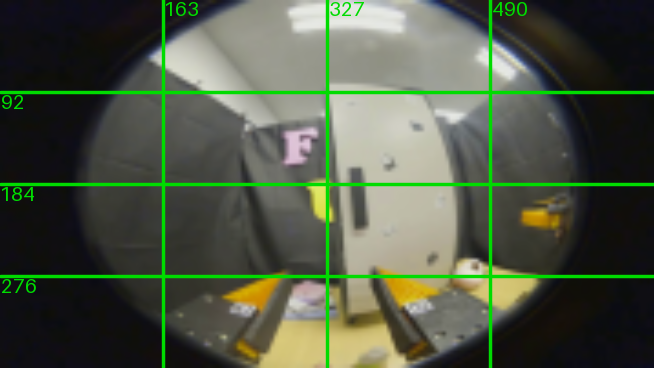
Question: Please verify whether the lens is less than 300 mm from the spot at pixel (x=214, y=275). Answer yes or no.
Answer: no

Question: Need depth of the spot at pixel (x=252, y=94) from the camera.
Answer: 2075 mm

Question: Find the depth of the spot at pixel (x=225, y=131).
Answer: 1025 mm

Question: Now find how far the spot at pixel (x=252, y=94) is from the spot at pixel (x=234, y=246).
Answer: 2515 mm

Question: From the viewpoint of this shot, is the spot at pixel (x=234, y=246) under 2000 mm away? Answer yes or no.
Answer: yes

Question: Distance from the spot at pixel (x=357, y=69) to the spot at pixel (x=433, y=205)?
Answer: 2629 mm

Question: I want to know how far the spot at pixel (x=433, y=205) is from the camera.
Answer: 387 mm

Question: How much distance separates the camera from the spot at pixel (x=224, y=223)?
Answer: 859 mm

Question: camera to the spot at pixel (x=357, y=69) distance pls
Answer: 1912 mm

